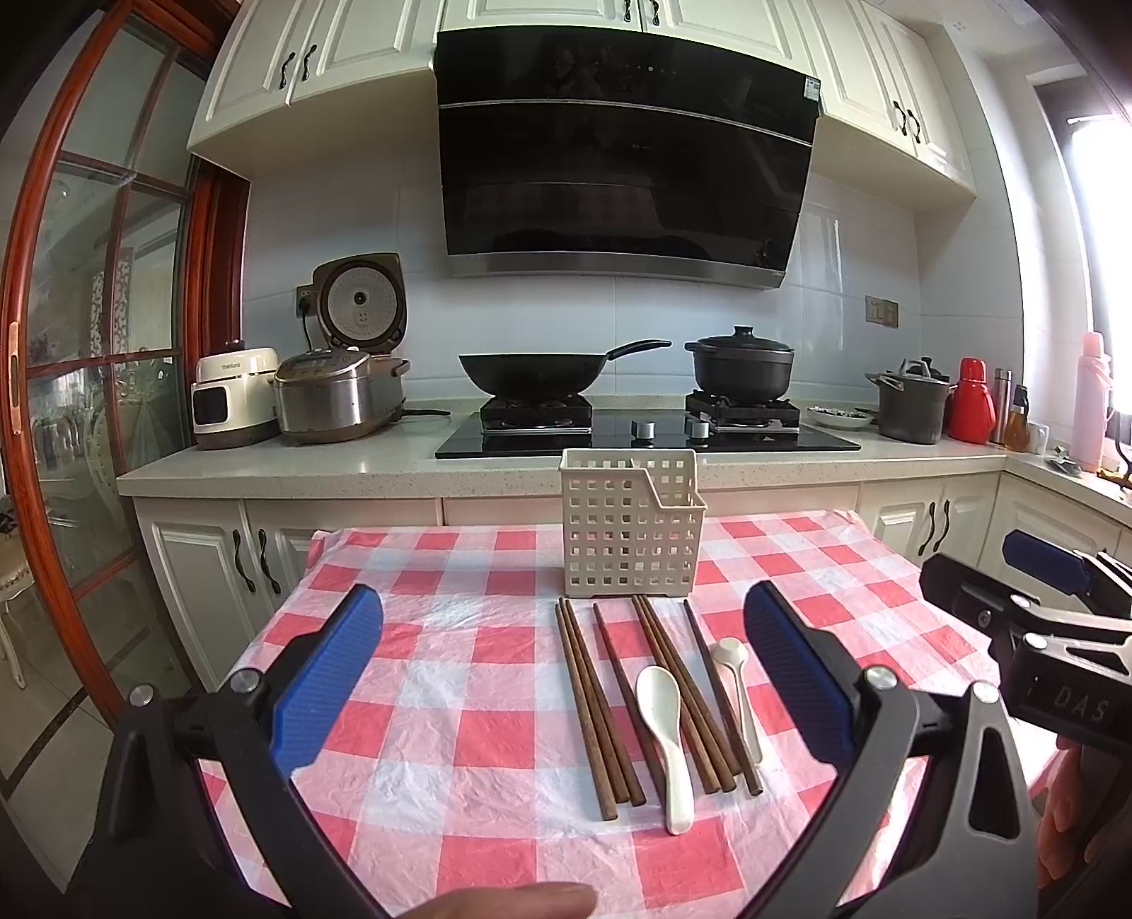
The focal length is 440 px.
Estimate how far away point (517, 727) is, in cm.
28.5
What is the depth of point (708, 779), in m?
0.223
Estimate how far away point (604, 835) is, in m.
0.191
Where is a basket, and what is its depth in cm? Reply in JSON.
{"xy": [634, 508], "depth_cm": 43.0}
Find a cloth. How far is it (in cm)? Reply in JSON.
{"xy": [450, 773], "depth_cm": 23.6}
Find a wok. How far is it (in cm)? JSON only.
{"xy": [524, 377], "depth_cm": 80.7}
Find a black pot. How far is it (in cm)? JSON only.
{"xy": [744, 368], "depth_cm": 83.1}
